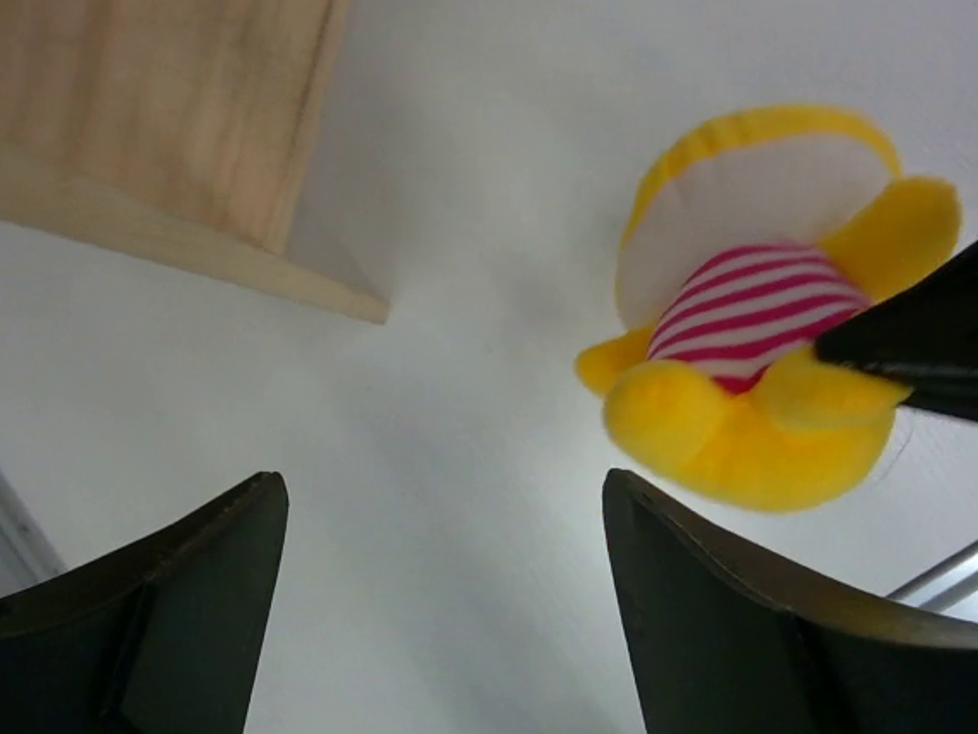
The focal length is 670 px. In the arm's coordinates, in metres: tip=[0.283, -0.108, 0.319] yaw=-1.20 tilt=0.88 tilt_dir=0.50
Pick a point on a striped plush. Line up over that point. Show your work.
Striped plush: pixel (762, 299)
Where the gripper would land: (518, 432)
Offset right in the image ≈ 0.090 m
Offset up in the image ≈ 0.052 m
Image right, in the arm's axes = (cos(yaw), sin(yaw)) = (cos(-1.20), sin(-1.20)) = (0.362, -0.932)
Image up, in the arm's axes = (-sin(yaw), cos(yaw)) = (0.932, 0.362)
Move = offset right × image right + offset up × image up = 0.090 × (0.362, -0.932) + 0.052 × (0.932, 0.362) = (0.081, -0.065) m
Goal = tip + move = (0.283, -0.108) + (0.081, -0.065) = (0.364, -0.173) m
Length of the move = √(0.081² + (-0.065)²) = 0.104 m
Lined up before the move (within 0.02 m)? 0.104 ≥ 0.02, so no
